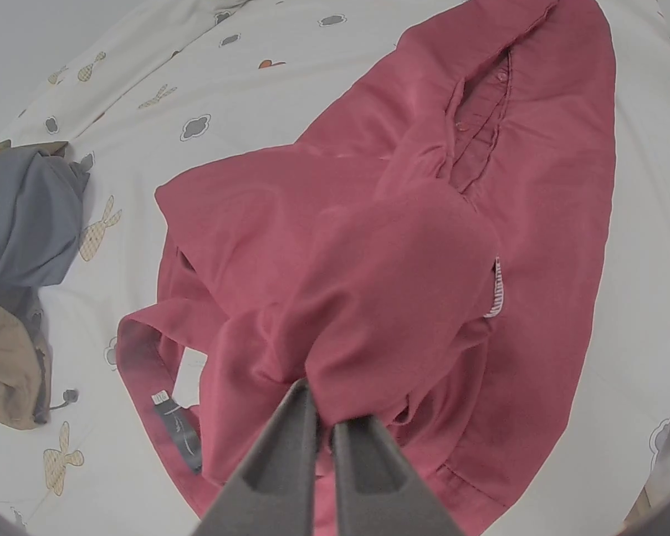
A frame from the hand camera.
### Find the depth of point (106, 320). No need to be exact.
approximately 22 centimeters

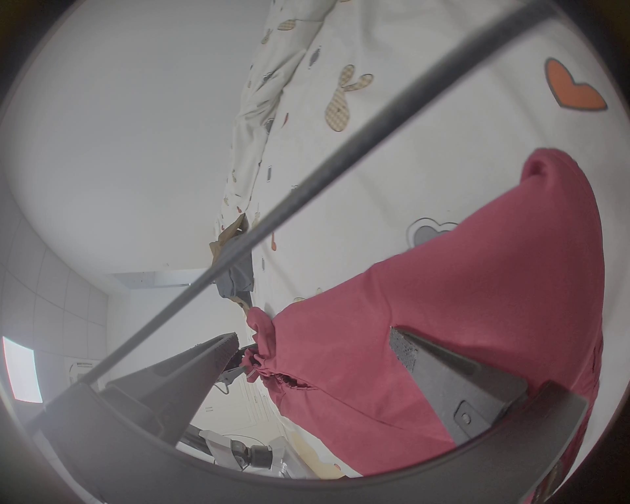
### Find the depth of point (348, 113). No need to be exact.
approximately 14 centimeters

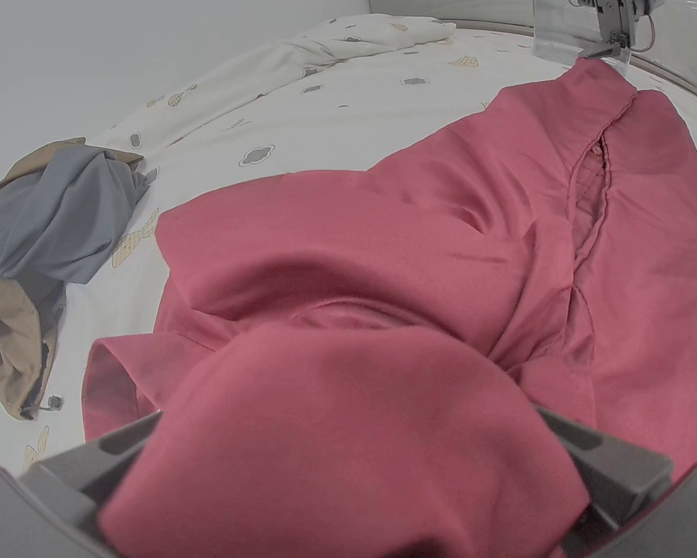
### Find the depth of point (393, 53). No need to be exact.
approximately 48 centimeters

